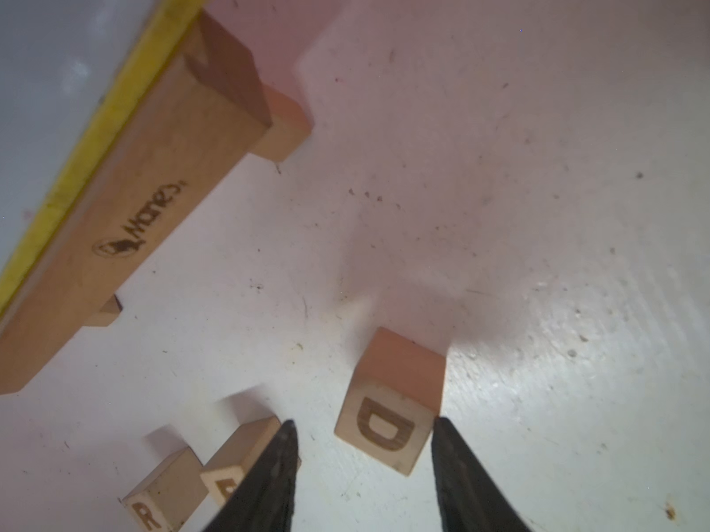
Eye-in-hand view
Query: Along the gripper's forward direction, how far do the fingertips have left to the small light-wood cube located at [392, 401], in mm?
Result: 7
